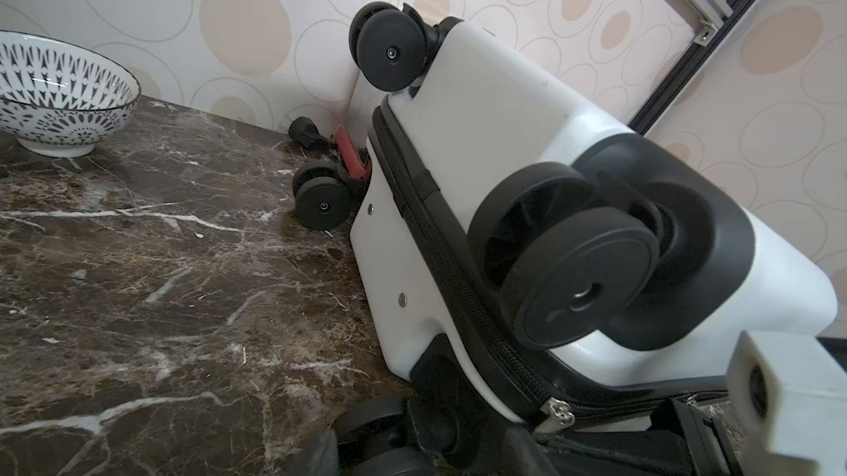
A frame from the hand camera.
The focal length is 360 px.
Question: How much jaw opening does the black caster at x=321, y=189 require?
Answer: Maybe 5.3 cm.

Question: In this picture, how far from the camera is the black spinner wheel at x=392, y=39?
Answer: Approximately 26.0 cm.

